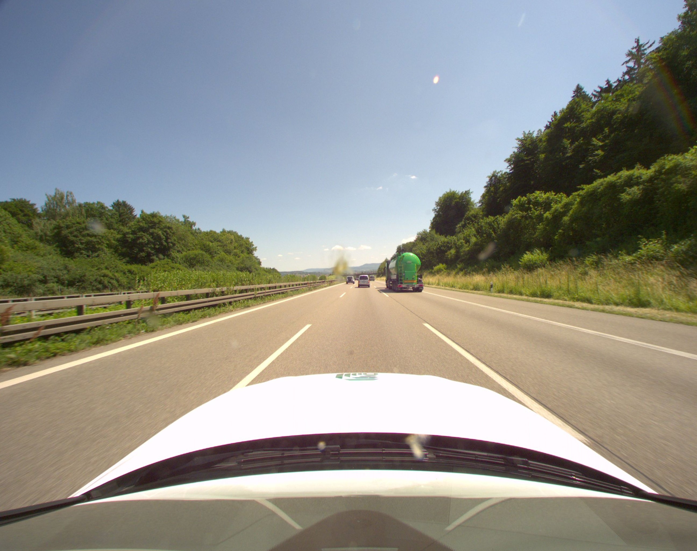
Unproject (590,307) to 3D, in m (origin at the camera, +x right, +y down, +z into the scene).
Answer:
(9.75, 1.37, 10.70)

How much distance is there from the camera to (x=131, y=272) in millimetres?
38635

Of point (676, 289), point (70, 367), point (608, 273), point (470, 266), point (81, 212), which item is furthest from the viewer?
point (81, 212)

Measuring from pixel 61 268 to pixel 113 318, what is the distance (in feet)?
120

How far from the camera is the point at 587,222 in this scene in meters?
20.1

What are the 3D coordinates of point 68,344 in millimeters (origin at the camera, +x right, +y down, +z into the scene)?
(-6156, 1500, 5628)

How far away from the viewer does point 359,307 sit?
1290 centimetres

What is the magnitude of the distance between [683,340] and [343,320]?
323 inches

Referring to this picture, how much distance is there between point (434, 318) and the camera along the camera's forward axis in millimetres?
8970

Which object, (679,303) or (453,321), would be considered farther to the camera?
(679,303)

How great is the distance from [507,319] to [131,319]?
1158 cm

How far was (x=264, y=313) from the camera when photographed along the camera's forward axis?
11253 millimetres

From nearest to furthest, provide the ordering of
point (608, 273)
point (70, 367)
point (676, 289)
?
1. point (70, 367)
2. point (676, 289)
3. point (608, 273)

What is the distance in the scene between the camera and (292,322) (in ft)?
28.9

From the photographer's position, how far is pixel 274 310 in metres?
12.3

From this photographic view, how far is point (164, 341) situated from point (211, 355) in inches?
90.9

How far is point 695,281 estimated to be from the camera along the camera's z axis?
1002 centimetres

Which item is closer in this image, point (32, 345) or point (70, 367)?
point (70, 367)

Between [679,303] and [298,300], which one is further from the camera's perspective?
[298,300]

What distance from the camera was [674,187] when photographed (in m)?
13.6

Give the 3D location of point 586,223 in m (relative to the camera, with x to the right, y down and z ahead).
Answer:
(18.09, -3.81, 20.20)

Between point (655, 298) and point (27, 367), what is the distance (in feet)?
61.9

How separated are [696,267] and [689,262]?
1.80 ft
